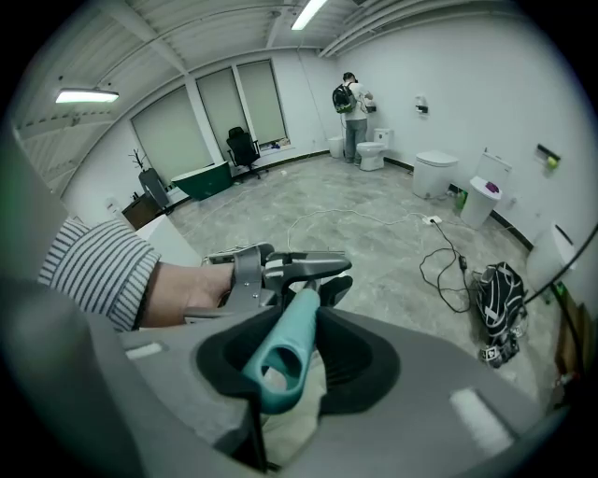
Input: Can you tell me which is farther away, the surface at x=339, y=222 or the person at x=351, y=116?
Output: the person at x=351, y=116
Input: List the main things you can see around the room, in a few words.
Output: Toilets, office chair, dark green tub, window blinds, cables, black-and-white bag, person with backpack
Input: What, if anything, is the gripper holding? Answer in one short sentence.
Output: The gripper is holding a teal handle with an oval hole in it.
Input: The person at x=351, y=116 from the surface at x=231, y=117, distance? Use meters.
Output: approximately 2.56 meters
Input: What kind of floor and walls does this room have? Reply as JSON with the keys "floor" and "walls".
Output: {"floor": "grey, marble-look", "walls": "white"}
